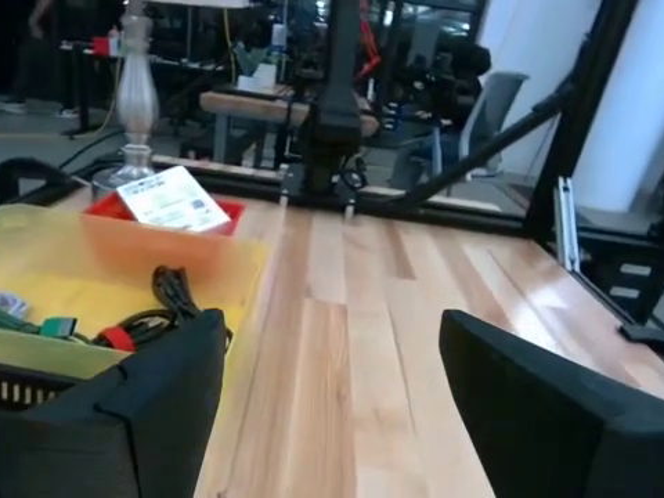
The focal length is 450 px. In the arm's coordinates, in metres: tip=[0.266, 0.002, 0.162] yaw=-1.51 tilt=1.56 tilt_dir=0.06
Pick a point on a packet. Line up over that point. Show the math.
Packet: pixel (172, 204)
Going straight down, the gripper lands: below the image
Gap right in the image: about -0.140 m
Gap up in the image: about 0.389 m
Image right, in the arm's axes = (cos(yaw), sin(yaw)) = (cos(-1.51), sin(-1.51)) = (0.061, -0.998)
Image up, in the arm's axes = (-sin(yaw), cos(yaw)) = (0.998, 0.061)
Move = gap right * image right + gap up * image up = -0.140 * (0.061, -0.998) + 0.389 * (0.998, 0.061) = (0.380, 0.163) m
Target = tip + move = (0.266, 0.002) + (0.380, 0.163) = (0.646, 0.165) m
Length of the move = sqrt(0.380^2 + 0.163^2) = 0.413 m
Lined up before the move (within 0.02 m)? 0.413 >= 0.02, so no
